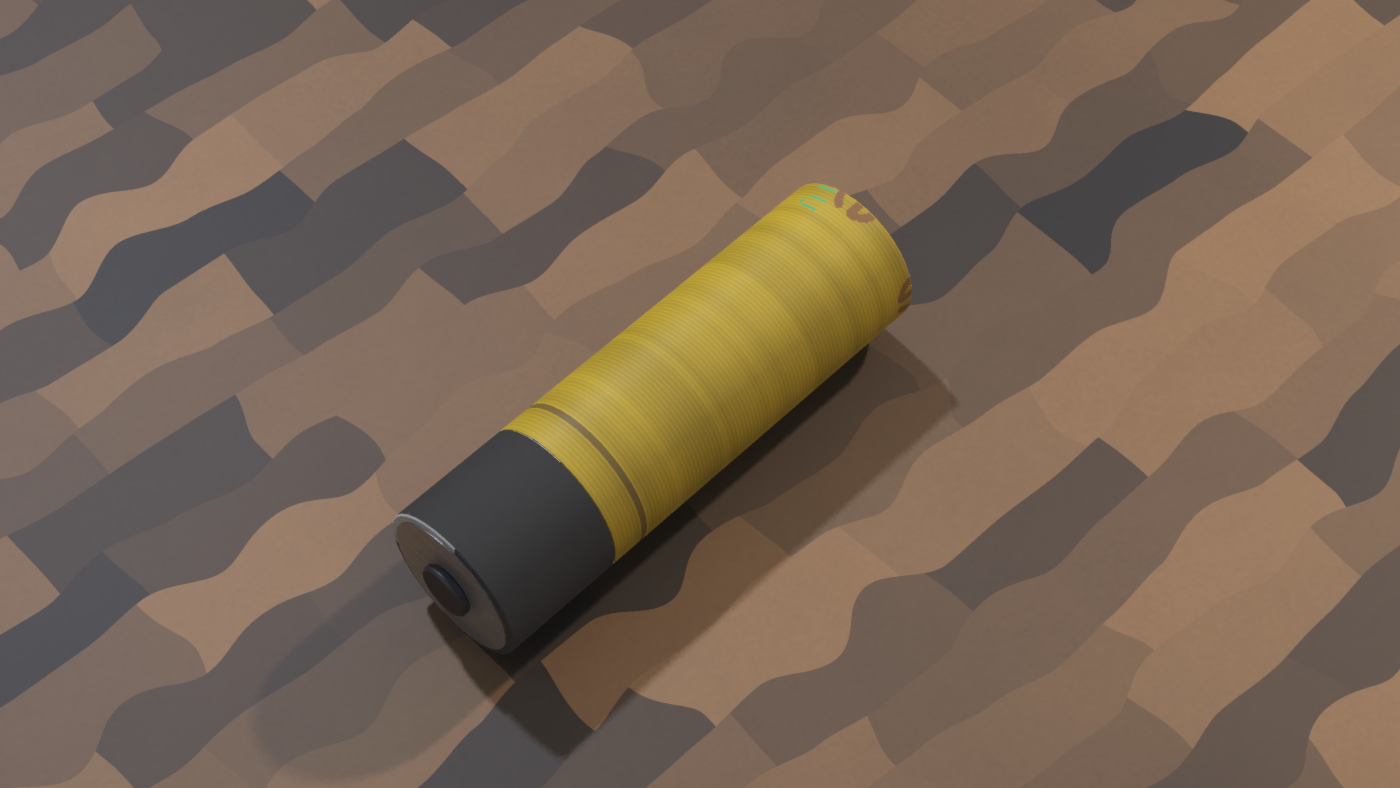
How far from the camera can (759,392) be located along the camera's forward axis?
0.291m

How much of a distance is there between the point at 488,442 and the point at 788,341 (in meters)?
0.039

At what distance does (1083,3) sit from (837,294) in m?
0.079

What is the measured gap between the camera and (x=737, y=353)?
0.289 metres

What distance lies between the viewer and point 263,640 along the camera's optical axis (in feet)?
0.950

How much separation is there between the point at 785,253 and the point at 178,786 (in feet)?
0.317

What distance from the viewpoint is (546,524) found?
0.907 feet

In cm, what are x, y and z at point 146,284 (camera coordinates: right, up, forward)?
(-7.4, 1.5, 32.0)

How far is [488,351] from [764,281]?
4.2cm

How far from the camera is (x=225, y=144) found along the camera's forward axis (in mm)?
334

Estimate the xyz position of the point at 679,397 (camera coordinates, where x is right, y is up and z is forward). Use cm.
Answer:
(-0.2, 0.0, 28.5)

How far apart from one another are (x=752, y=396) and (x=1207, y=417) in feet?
0.201

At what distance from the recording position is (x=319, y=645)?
289 mm

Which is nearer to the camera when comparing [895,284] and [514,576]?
[514,576]

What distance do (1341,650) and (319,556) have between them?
0.125 meters

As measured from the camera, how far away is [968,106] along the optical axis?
337 millimetres

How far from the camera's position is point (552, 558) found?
27.7 centimetres

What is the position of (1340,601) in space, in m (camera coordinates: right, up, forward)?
(0.078, -0.025, 0.292)

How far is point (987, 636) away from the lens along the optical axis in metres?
0.289
